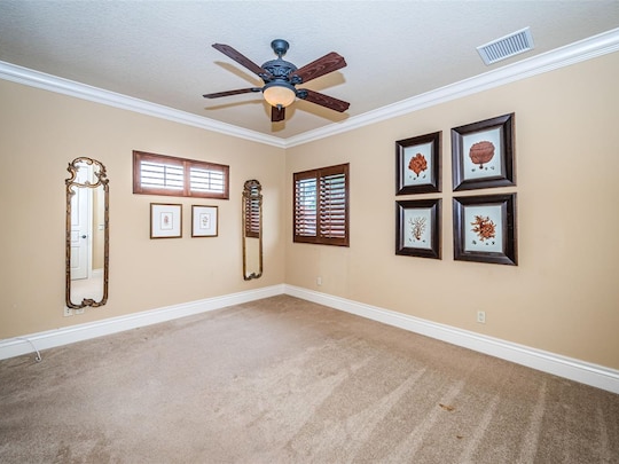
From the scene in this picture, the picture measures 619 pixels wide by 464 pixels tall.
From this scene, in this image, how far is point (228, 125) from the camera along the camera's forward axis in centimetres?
447

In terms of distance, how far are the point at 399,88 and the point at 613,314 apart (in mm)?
2764

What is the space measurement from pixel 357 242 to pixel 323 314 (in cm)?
111

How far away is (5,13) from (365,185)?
3599 mm

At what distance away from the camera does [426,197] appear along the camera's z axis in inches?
135

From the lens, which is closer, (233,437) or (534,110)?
(233,437)

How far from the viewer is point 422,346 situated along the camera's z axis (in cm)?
315

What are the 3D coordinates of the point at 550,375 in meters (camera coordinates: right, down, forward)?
(2.06, 1.22, 2.56)

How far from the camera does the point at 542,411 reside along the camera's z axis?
81.4 inches

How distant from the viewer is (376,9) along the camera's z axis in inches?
81.6

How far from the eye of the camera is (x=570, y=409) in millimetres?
2085

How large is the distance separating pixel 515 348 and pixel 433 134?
2304 mm

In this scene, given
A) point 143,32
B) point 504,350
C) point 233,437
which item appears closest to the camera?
point 233,437

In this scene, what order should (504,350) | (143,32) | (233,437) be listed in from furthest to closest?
(504,350) > (143,32) > (233,437)

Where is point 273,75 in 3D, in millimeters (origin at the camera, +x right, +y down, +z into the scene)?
(-268, -1177, 2274)

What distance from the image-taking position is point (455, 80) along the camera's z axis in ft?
10.1

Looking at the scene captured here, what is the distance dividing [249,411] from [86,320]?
2.41m

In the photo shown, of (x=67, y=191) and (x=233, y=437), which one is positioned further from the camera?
(x=67, y=191)

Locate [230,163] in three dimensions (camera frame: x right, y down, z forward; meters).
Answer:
(-1.18, -1.04, 4.61)

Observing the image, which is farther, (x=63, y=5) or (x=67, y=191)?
(x=67, y=191)

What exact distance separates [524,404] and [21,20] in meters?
4.57

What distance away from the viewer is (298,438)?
1.83 m

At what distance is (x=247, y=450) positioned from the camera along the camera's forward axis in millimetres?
1738
